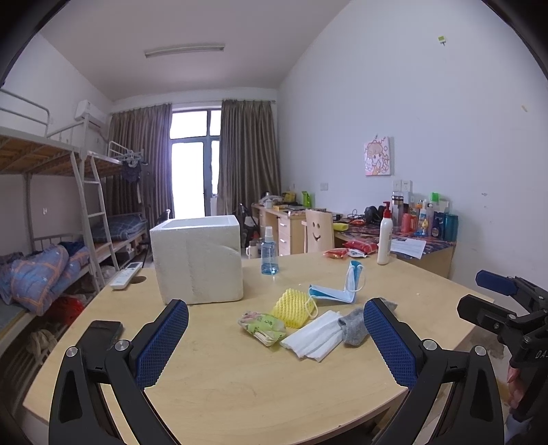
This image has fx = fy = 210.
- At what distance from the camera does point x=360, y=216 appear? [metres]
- roughly 1.519 m
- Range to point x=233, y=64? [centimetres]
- roughly 248.4 cm
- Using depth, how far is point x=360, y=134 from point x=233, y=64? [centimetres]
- roughly 253.6 cm
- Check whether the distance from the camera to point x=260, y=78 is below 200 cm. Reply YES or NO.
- NO
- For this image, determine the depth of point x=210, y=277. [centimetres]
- roughly 39.4 cm
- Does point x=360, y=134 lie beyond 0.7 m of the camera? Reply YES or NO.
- YES
